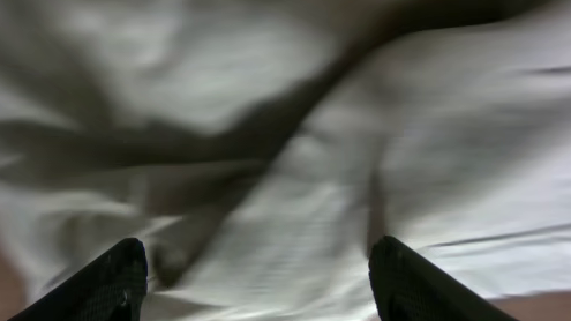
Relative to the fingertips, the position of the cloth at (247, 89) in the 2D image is higher.
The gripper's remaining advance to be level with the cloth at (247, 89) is 0.027 m.
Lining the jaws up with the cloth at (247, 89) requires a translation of 0.002 m to the left and 0.035 m up.
